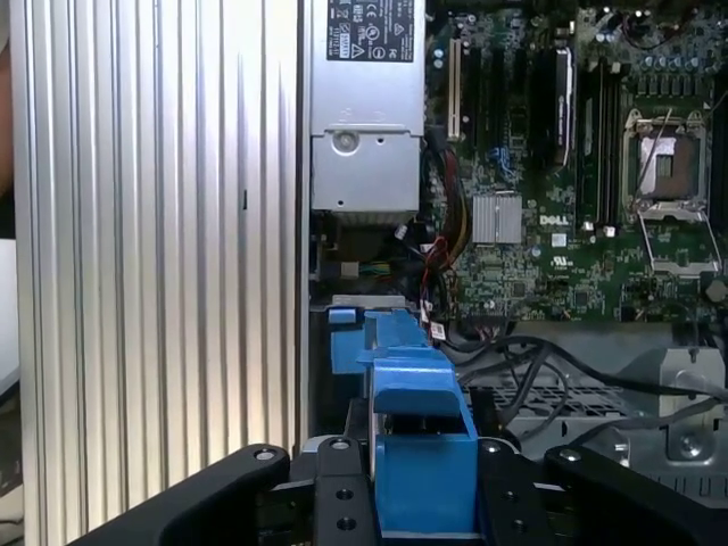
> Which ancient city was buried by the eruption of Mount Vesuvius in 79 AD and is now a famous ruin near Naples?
Pompeii
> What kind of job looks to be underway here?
Taking apart or assembling a computer
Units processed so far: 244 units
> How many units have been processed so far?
So far, 244 units have been processed.
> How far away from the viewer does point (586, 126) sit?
391mm
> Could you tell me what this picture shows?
A gripper holds a blue plastic part over an open computer case, with a green circuit board and a metal power supply inside and a ridged metallic surface to the left.
